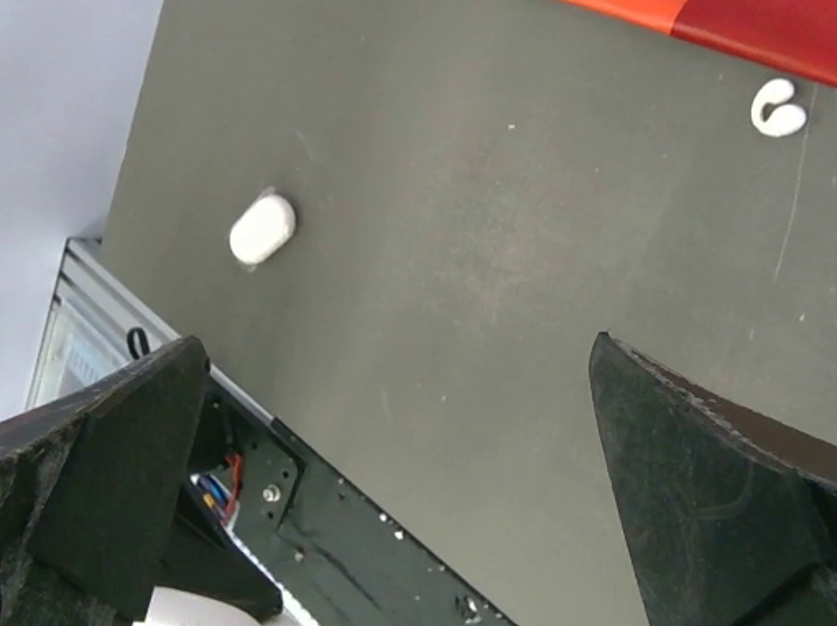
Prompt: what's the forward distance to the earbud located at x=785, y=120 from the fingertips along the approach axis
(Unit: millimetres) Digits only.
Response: 174

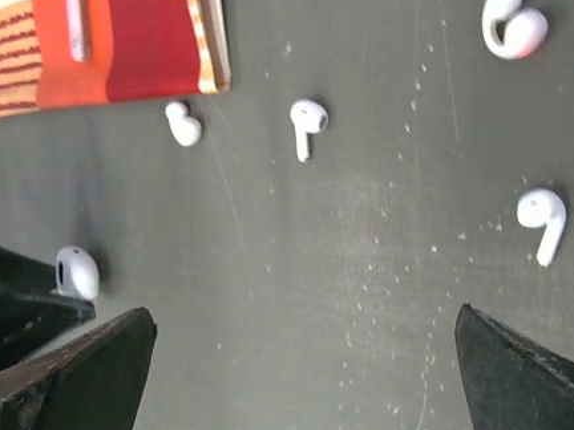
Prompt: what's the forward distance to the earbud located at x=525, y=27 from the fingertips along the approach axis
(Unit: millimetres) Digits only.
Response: 111

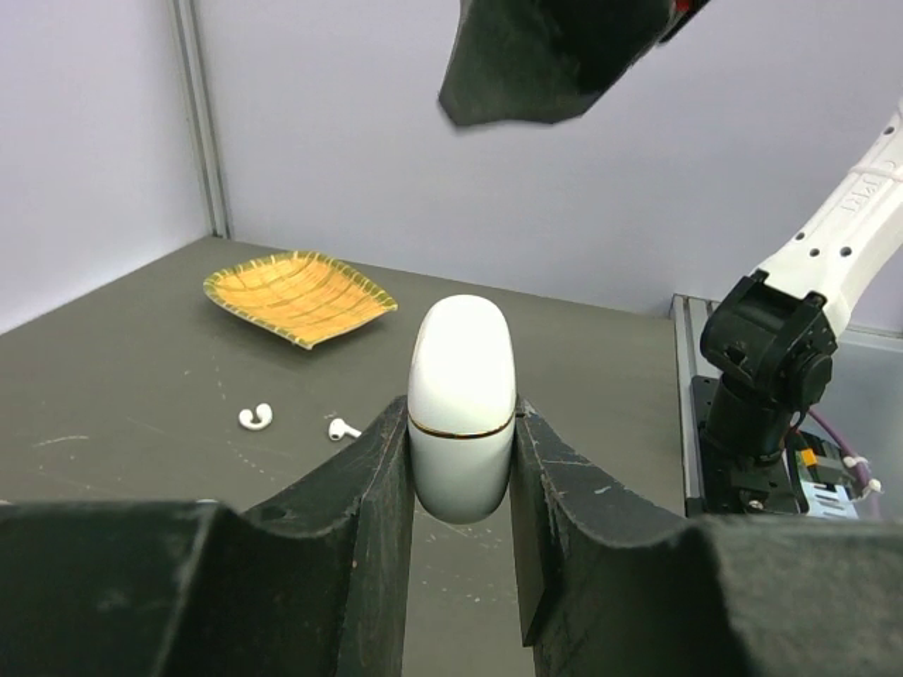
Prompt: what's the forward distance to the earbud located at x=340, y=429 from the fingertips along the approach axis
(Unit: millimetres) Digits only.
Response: 165

